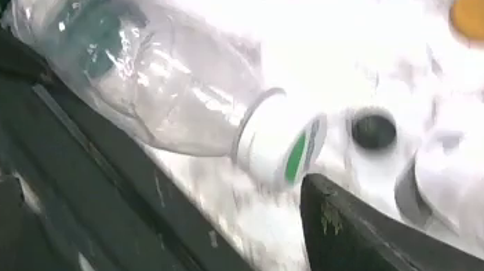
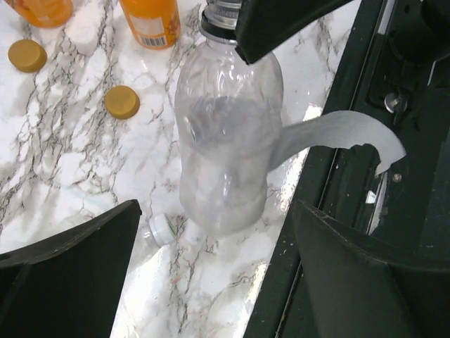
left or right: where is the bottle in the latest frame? Left.
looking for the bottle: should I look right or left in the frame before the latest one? Left.
